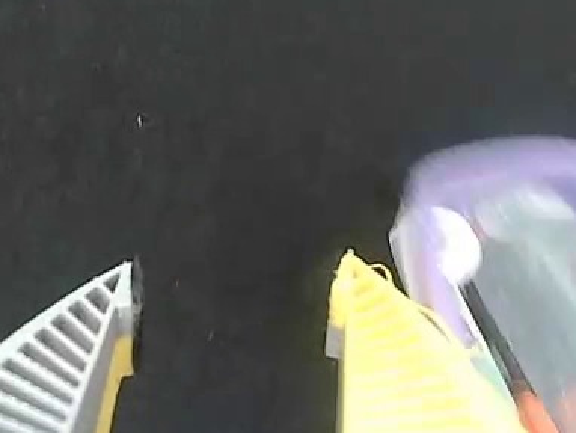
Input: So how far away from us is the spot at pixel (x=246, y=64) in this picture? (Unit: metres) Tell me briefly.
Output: Roughly 0.297 m from the viewpoint.
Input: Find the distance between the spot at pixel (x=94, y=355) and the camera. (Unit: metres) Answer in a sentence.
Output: That's 0.105 m.
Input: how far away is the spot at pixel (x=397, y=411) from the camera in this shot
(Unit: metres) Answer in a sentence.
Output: The depth is 0.095 m.
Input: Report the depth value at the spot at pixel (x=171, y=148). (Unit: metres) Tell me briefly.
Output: Around 0.281 m.
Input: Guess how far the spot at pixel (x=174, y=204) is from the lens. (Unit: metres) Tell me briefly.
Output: Maybe 0.277 m.
